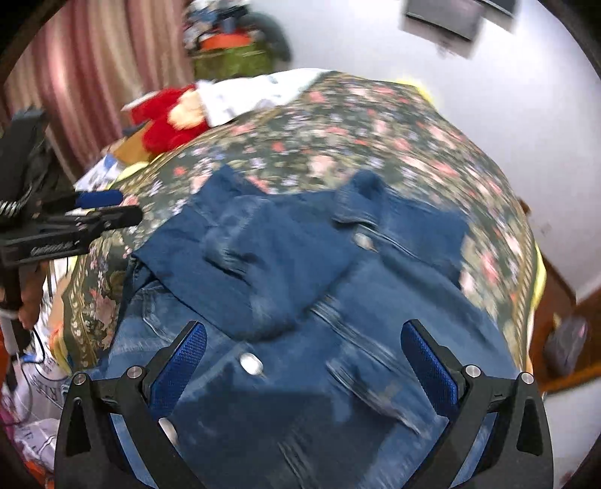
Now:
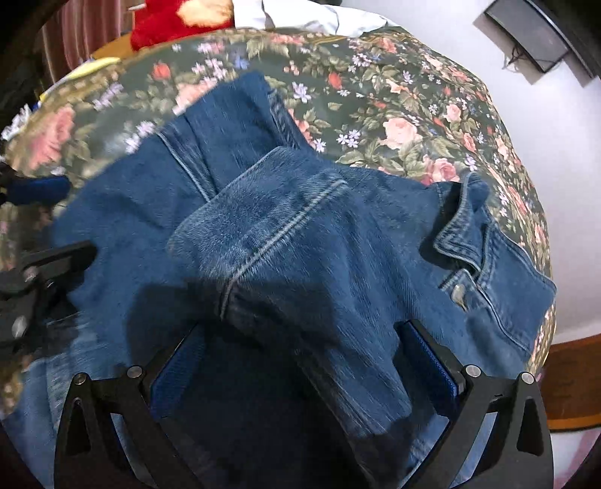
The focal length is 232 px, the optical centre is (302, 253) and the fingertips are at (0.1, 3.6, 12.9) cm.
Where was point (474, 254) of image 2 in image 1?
[365, 215]
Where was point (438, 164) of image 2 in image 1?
[348, 174]
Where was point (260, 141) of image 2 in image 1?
[232, 196]
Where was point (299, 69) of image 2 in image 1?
[254, 148]
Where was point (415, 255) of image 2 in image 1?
[328, 229]
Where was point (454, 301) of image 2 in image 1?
[366, 249]
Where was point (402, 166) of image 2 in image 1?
[324, 184]
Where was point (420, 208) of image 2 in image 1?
[324, 203]
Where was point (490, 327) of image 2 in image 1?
[400, 256]
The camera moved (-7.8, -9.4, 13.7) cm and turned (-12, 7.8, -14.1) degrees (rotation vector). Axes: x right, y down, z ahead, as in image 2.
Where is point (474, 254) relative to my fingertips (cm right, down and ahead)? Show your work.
In image 1: (365, 215)
Lens distortion: too large to triangulate
Estimated depth ≈ 14.4 cm
Right of the camera ≈ 13.5 cm
Down from the camera ≈ 0.1 cm
Offset = (right, down, depth) - fingertips = (13.5, 0.1, 14.4) - (0.1, 3.6, 12.9) = (13.4, -3.5, 1.5) cm
Between the fingers? no
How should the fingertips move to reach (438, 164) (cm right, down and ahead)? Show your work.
In image 1: (348, 174)
Lens distortion: too large to triangulate
Estimated depth ≈ 20.4 cm
Right of the camera ≈ 14.6 cm
Down from the camera ≈ -9.6 cm
Offset = (right, down, depth) - fingertips = (14.6, -9.6, 20.4) - (0.1, 3.6, 12.9) = (14.5, -13.2, 7.5) cm
Between the fingers? no
